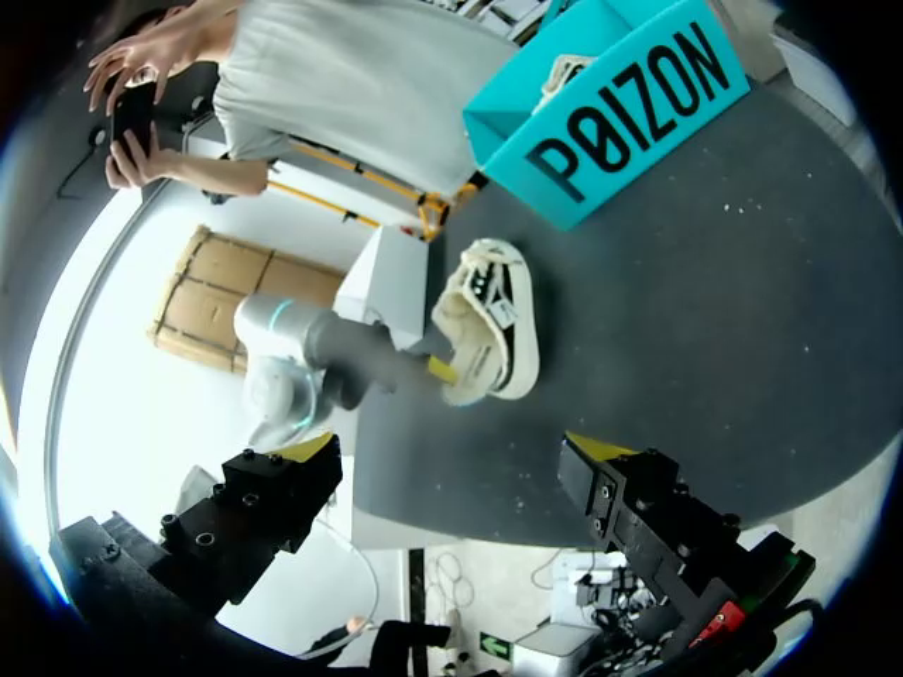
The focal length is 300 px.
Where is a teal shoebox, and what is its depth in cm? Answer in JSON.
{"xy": [597, 140], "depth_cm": 25.4}
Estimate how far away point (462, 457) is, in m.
0.42
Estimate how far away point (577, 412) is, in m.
0.29
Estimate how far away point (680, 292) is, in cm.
22.4
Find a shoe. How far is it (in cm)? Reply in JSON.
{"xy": [484, 309], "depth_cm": 35.4}
